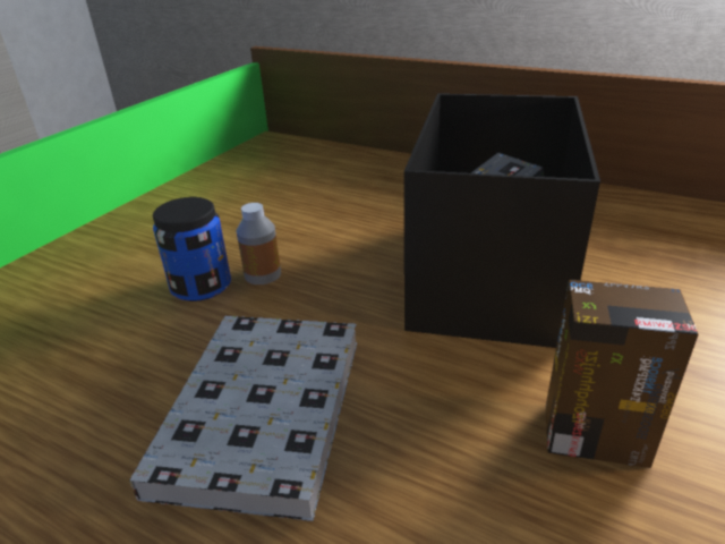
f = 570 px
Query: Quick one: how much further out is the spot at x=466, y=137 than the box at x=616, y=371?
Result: About 0.389 m further away.
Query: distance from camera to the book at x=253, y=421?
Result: It's roughly 0.575 m from the lens.
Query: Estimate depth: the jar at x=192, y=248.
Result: Depth: 0.759 m.
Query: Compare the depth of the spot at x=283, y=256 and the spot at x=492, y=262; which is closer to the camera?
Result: The closer one is the spot at x=492, y=262.
